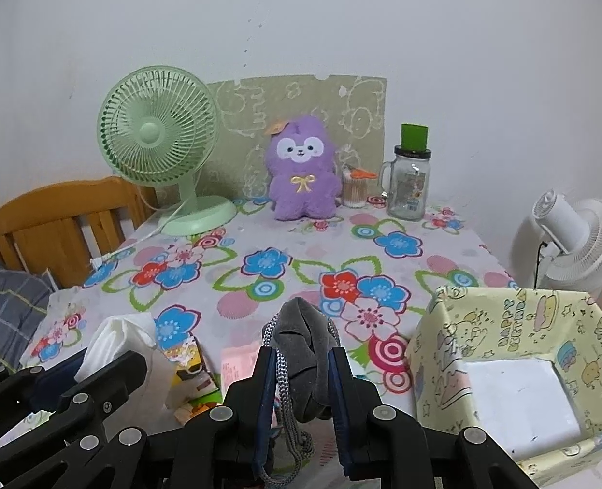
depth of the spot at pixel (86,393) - 8.6 cm
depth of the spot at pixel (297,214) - 56.4 cm
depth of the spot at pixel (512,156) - 60.9 cm
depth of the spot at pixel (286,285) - 39.1 cm
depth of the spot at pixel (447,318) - 18.4 cm
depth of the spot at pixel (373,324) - 31.9 cm
